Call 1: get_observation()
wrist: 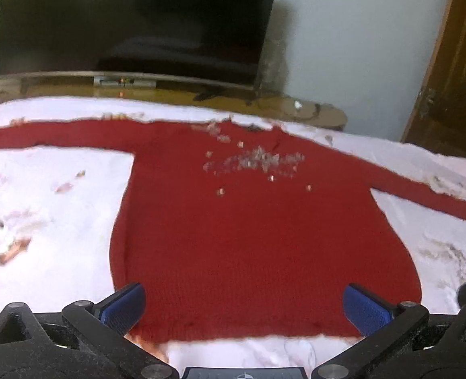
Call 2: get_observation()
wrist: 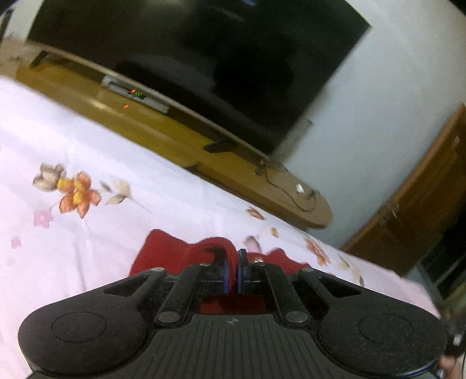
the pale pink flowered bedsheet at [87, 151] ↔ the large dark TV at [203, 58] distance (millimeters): 516
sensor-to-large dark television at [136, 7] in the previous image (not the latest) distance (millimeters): 939
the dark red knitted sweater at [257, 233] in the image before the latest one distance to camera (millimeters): 366
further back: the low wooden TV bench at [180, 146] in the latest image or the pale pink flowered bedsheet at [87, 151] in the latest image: low wooden TV bench
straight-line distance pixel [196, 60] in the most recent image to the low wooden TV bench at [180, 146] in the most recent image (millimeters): 275
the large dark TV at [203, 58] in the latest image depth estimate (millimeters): 552
